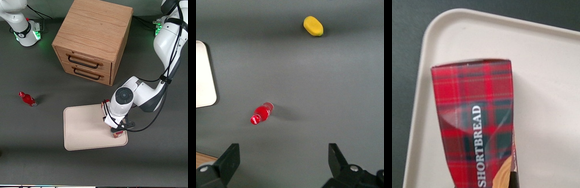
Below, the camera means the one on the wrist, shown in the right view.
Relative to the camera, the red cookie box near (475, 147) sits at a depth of 108 millimeters.
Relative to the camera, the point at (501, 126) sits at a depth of 107 millimeters.
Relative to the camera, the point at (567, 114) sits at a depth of 220 millimeters.
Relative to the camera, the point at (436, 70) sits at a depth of 106 millimeters.
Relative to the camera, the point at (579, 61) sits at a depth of 220 millimeters.
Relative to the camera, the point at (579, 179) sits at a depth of 219 millimeters.
